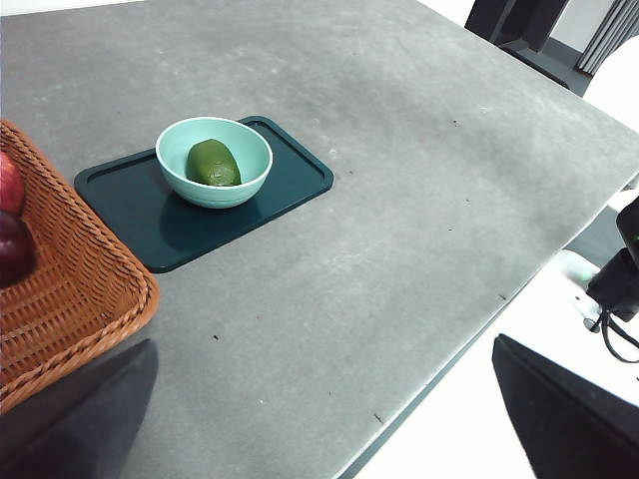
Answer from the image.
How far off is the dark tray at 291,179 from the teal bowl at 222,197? approximately 0.119 m
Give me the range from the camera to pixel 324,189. approximately 0.572 m
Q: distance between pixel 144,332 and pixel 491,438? approximately 0.328 m
